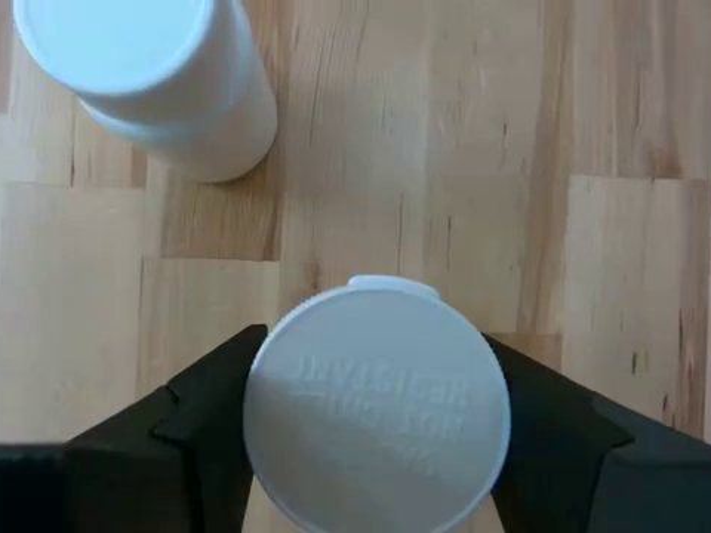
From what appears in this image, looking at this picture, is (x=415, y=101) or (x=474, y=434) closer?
(x=474, y=434)

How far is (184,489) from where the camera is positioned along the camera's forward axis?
0.202 feet

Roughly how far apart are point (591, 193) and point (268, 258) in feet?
0.333

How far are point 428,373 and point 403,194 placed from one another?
8.0 centimetres

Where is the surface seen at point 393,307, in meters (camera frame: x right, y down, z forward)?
(0.006, 0.007, 0.081)

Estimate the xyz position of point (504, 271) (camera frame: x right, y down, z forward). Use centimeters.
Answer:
(4.5, 0.2, 15.0)

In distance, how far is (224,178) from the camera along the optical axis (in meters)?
0.143

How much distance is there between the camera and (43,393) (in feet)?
0.477

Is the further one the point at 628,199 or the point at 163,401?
the point at 628,199

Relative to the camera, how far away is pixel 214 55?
0.086 metres

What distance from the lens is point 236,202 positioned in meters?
0.148

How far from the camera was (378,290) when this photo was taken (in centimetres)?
8.1

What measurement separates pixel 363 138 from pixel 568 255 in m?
0.073

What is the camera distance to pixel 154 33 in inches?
3.09

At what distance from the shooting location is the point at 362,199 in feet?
0.491

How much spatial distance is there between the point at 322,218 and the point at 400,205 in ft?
0.081

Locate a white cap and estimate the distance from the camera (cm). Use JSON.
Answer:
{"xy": [378, 407], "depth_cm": 8.0}
